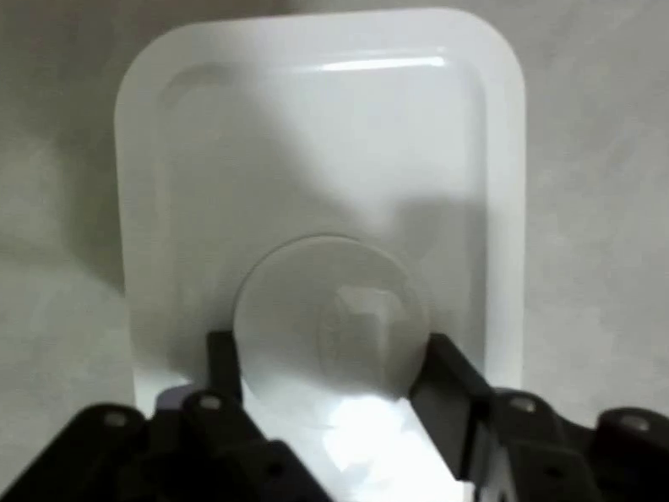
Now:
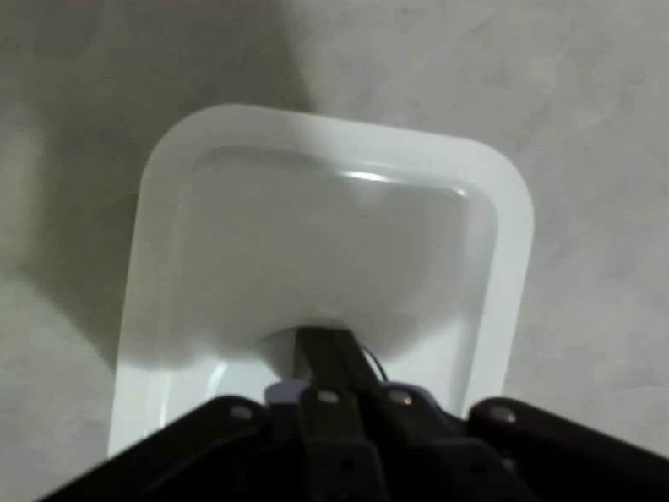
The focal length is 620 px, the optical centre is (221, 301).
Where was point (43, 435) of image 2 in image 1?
hidden
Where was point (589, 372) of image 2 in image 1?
out of view
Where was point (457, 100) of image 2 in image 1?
hidden
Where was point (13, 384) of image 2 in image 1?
[100, 385]
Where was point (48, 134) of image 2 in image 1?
[88, 150]
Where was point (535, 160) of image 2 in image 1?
[569, 70]
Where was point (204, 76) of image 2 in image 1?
hidden
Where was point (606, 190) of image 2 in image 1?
[654, 85]
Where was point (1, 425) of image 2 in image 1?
hidden
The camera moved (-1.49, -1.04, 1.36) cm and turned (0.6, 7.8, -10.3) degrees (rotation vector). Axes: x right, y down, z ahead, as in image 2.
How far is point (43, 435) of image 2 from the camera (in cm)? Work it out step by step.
In image 1: hidden, so can't triangulate
Depth by eye ≈ 34.4 cm
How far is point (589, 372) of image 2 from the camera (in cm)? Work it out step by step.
In image 1: out of view, so can't triangulate
Depth by eye ≈ 35.2 cm
